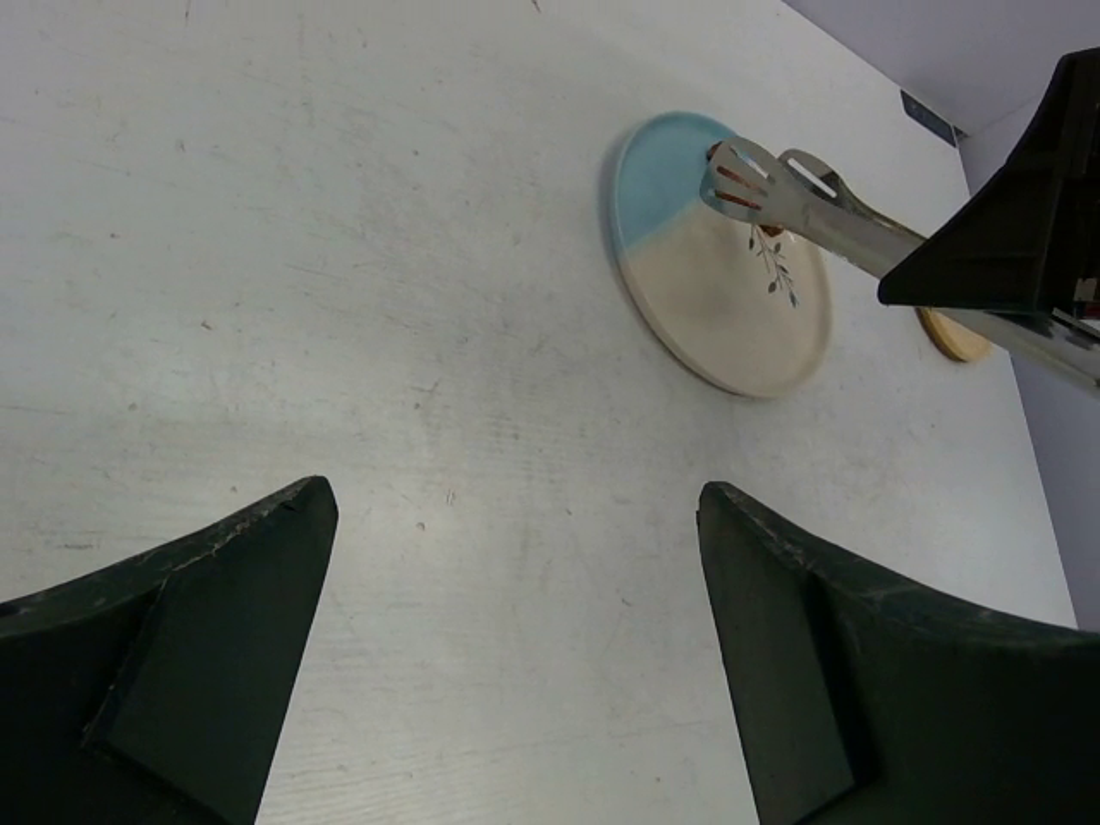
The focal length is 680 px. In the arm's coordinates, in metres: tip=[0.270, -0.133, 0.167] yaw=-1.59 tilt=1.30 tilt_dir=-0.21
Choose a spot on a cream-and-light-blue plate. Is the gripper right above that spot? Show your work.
Cream-and-light-blue plate: at (734, 299)
Going straight down, the gripper lands at: (307, 571)
Offset right in the image: about 0.254 m
Offset up in the image: about 0.199 m
Image right, in the arm's axes = (cos(yaw), sin(yaw)) = (cos(-1.59), sin(-1.59)) = (-0.019, -1.000)
Image up, in the arm's axes = (-sin(yaw), cos(yaw)) = (1.000, -0.019)
Move = offset right * image right + offset up * image up = 0.254 * (-0.019, -1.000) + 0.199 * (1.000, -0.019) = (0.194, -0.258) m
Goal = tip + move = (0.270, -0.133) + (0.194, -0.258) = (0.464, -0.391) m
Length of the move = sqrt(0.194^2 + (-0.258)^2) = 0.323 m
Lined up (within 0.02 m)? 0.323 >= 0.02, so no
